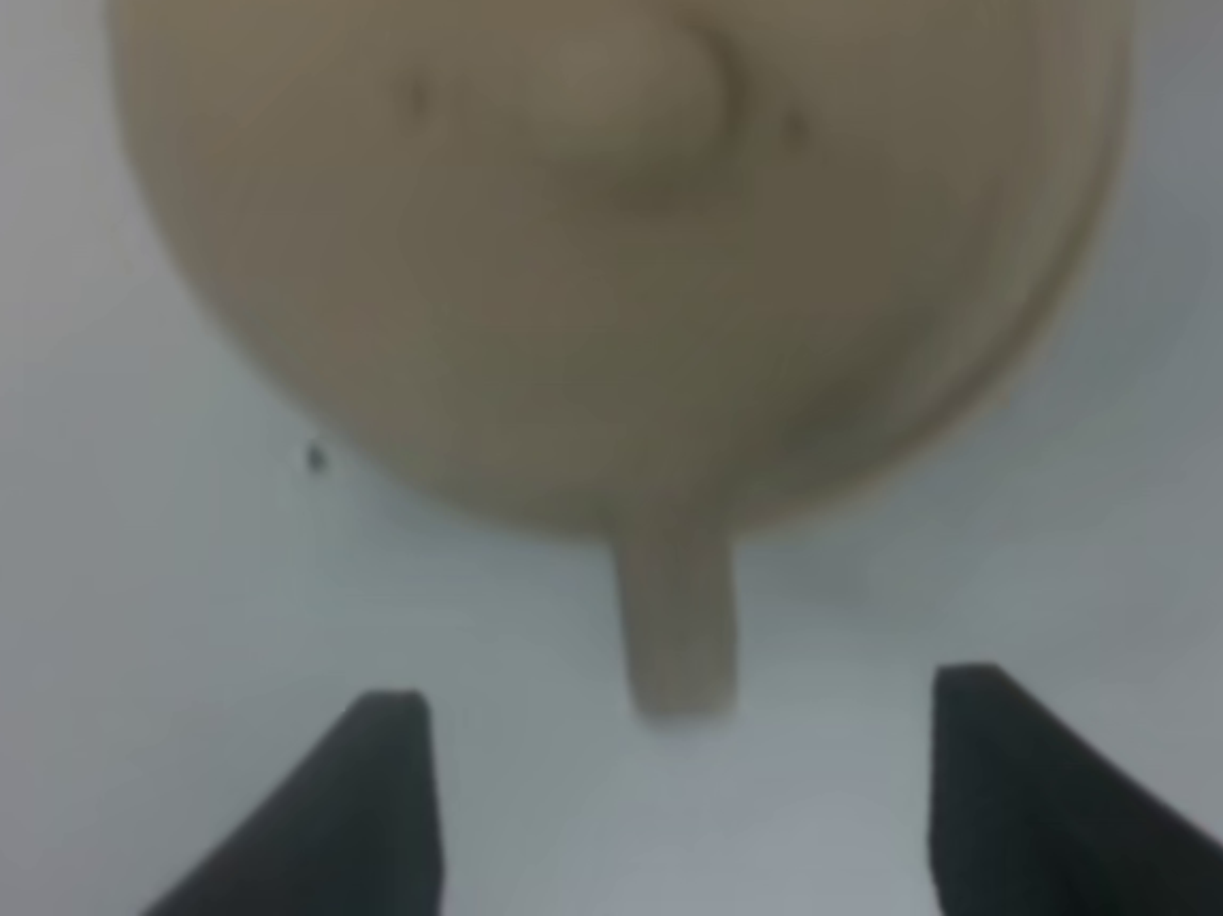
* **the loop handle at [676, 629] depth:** 16.9 cm.
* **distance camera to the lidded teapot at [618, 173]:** 15.4 cm.
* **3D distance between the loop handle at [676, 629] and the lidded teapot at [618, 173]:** 6.0 cm.
